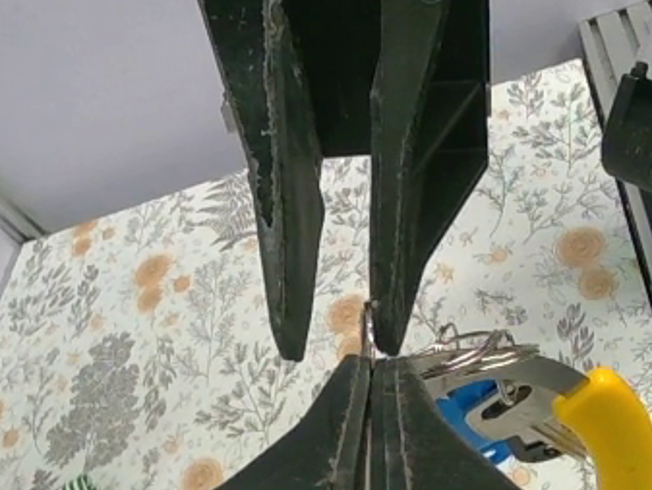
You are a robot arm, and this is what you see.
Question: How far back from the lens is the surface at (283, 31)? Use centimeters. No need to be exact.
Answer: 17 centimeters

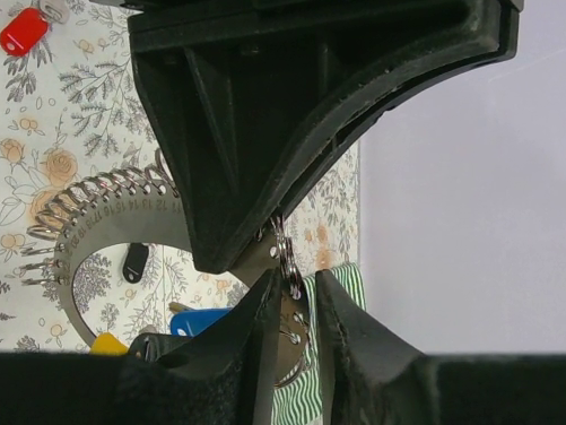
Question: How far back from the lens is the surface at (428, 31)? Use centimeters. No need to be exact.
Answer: 9 centimeters

